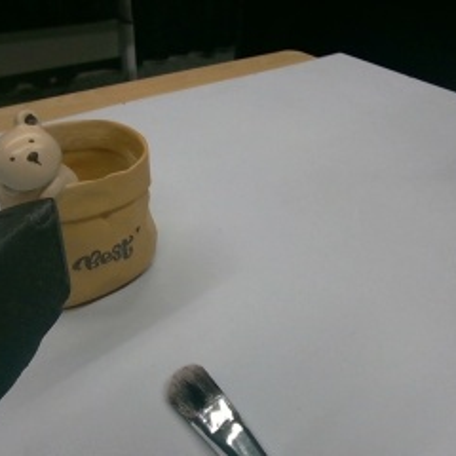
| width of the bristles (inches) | 0.8 |
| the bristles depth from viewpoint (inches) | 7.5 |
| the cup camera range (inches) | 7.7 |
